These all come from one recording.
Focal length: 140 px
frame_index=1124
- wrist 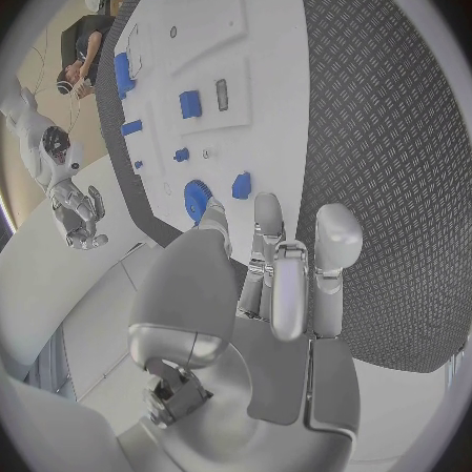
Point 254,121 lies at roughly 11.3 centimetres from the camera.
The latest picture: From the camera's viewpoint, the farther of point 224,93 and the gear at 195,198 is the gear at 195,198.
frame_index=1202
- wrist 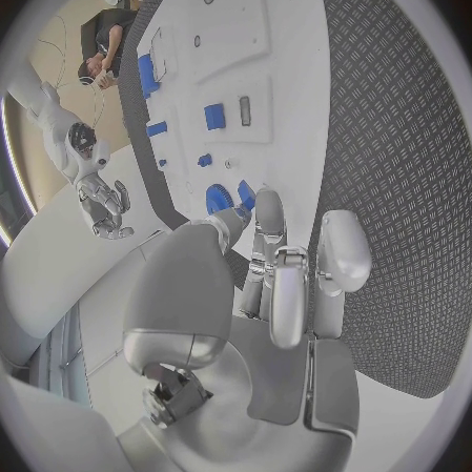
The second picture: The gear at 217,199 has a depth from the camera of 20.5 centimetres.
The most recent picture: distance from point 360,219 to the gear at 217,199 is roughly 17.8 centimetres
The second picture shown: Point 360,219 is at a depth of 10.1 centimetres.
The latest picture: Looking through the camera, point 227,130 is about 14.5 centimetres away.
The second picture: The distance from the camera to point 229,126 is 14.0 centimetres.
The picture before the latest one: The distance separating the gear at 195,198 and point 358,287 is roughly 22.5 centimetres.
